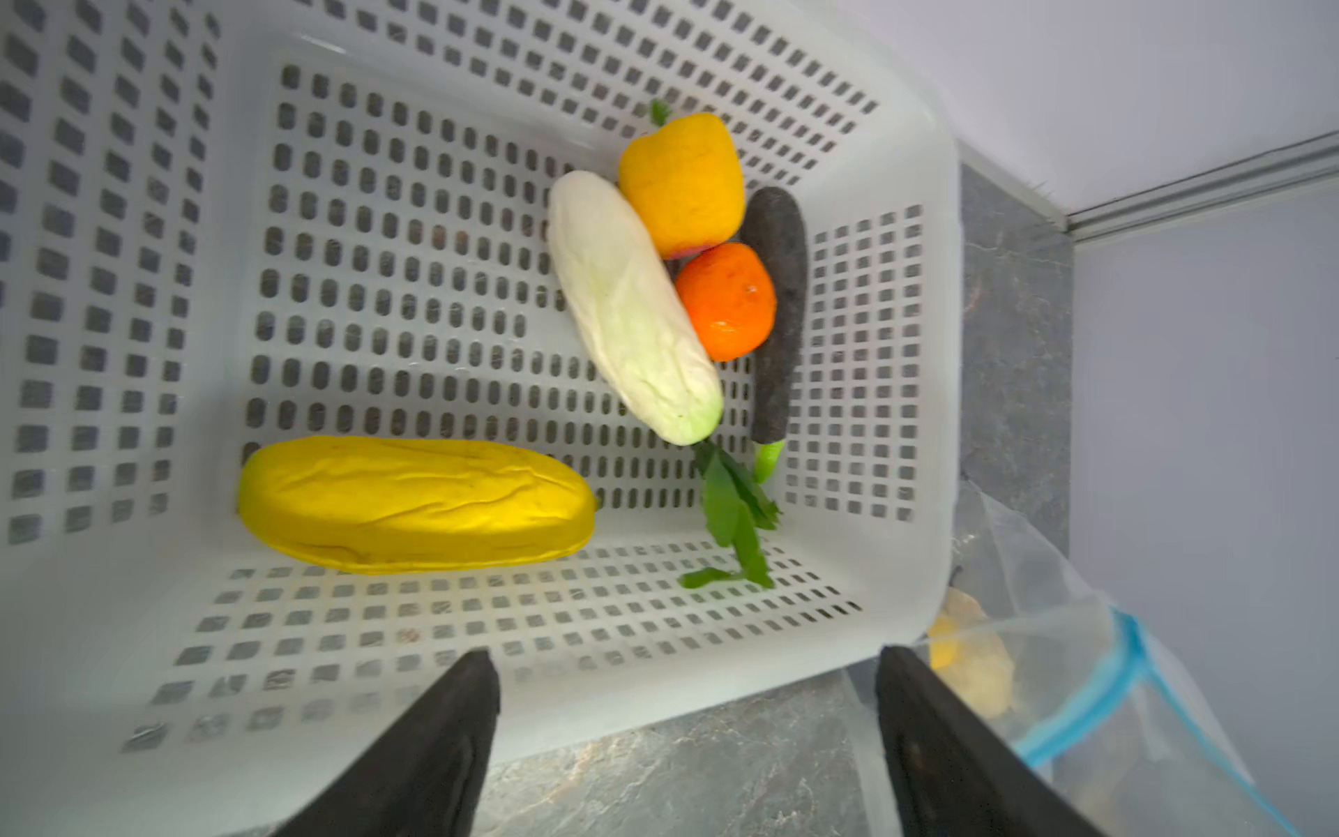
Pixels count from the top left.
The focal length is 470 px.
In 'from the camera, the orange at (722, 286) is on the ___ of the long yellow fruit at (356, 503)', which option is incorrect, right or left? Answer: Left.
Which of the two gets the larger horizontal pixel coordinate, the long yellow fruit at (356, 503) or the orange at (722, 286)? Answer: The orange.
To get the white basket at (276, 176) out of the picture by the shortest sideways route, do I slide it right or left? Answer: Left.
